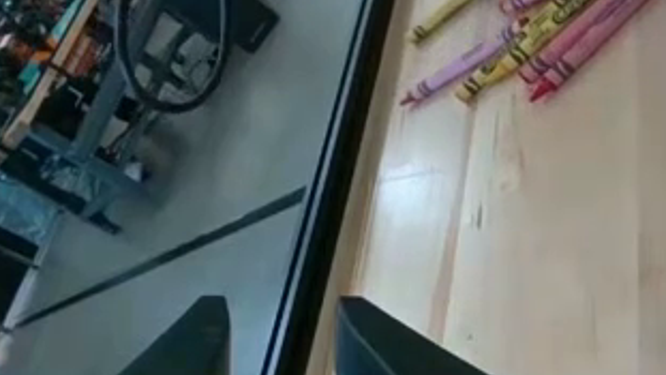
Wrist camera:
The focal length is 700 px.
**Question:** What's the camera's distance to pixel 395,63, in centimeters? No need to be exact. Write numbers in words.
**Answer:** Fifty centimetres

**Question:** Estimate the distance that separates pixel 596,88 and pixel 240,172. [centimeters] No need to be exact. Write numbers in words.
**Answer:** Two hundred seventy-six centimetres

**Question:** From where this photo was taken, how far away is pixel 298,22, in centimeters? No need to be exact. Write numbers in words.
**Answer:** Three hundred forty-eight centimetres

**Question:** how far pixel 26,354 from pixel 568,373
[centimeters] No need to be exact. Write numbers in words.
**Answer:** Four hundred twenty-nine centimetres

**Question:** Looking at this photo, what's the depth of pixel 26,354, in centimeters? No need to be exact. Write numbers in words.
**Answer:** Three hundred ninety-eight centimetres

